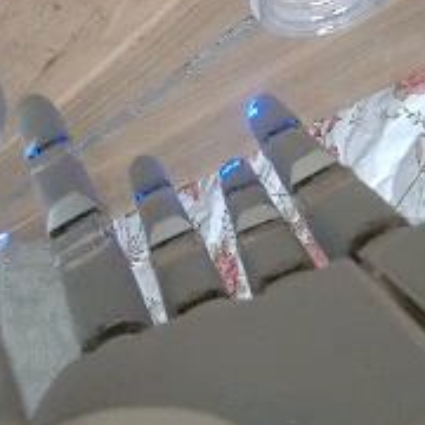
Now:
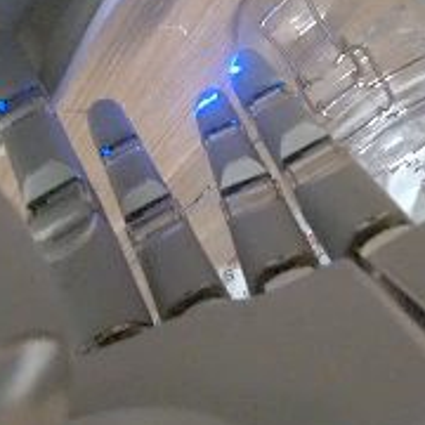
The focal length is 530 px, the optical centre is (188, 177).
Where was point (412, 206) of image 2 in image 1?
[402, 161]
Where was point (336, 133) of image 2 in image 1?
out of view
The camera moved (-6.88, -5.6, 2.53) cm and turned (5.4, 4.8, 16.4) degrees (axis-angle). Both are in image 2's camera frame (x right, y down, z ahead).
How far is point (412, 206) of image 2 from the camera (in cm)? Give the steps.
In image 1: (402, 161)
Lens distortion: small
Corrected for the turn = (402, 161) rotated by (-5.4, -4.8, -16.4) degrees = (346, 158)
Disparity in x = 346 − 412 = -66 px
Pixels from centre = 346 − 188 = 158 px
Depth = (focal length × move right − pixels from centre × move ahead) ÷ disparity = (530 × (-6.88) − 158 × 2.53) ÷ (-66) = (-3646.4 − 399.74) ÷ (-66) = -4046.14 ÷ (-66) = 61.3 cm
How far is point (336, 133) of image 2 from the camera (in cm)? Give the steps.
In image 1: out of view, so can't triangulate
Depth by eye ≈ 20.7 cm
